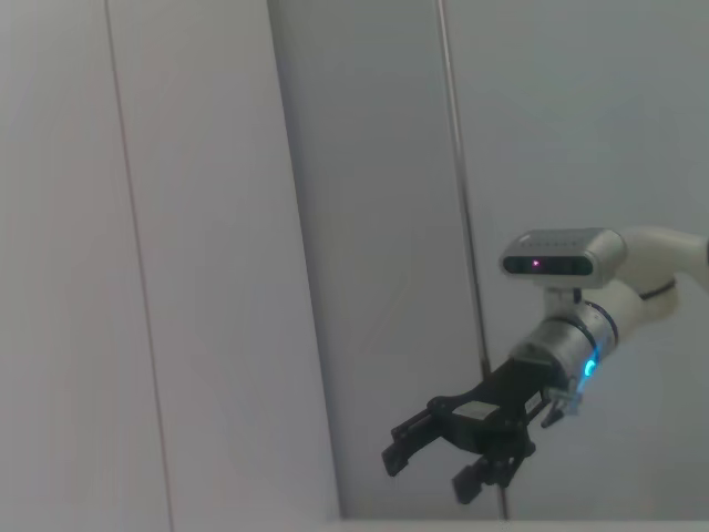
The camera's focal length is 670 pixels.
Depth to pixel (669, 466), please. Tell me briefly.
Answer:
The camera's distance to pixel (669, 466) comes out to 34.6 inches.
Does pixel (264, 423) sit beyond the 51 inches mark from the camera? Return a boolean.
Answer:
false
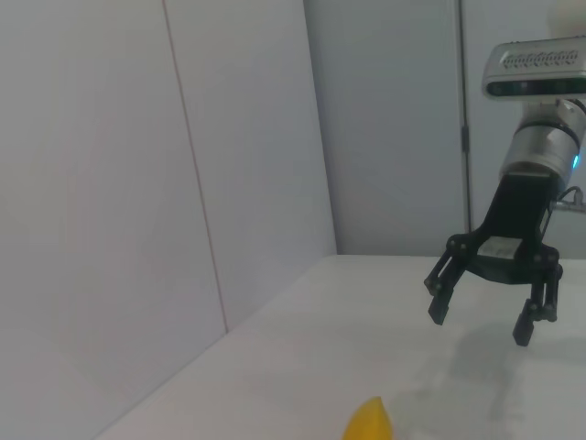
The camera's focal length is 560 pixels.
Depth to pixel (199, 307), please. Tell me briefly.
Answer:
The camera's distance to pixel (199, 307) comes out to 28.2 inches.
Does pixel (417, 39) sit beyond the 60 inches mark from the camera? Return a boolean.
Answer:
false
